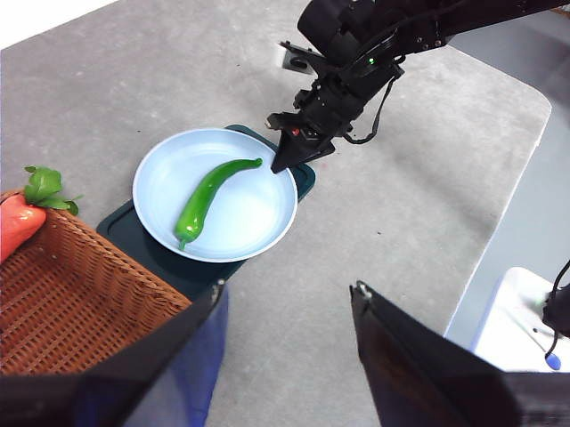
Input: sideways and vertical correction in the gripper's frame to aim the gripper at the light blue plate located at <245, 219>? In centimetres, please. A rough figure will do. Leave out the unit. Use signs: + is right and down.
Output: -6, 12
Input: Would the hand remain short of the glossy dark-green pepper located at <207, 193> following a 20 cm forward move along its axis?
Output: yes
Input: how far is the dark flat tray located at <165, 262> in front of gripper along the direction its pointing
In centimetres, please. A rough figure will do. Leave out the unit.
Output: 32
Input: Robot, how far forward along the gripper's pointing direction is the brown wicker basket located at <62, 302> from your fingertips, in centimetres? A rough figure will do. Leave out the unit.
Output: 26
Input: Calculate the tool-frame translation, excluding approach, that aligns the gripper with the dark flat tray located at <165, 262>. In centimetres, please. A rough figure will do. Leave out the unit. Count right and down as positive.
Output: -15, 15
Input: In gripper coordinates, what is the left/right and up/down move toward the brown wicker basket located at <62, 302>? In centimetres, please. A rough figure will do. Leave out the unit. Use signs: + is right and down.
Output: -24, 17
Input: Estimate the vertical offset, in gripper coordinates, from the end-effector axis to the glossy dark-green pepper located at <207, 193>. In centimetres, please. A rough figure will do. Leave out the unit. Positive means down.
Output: 9
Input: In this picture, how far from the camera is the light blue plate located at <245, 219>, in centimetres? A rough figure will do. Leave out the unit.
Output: 53
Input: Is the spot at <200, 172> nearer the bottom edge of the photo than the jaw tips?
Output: no
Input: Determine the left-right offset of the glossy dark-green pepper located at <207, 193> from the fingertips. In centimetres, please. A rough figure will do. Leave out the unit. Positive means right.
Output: -11
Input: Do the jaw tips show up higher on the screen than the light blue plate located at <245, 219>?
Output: no
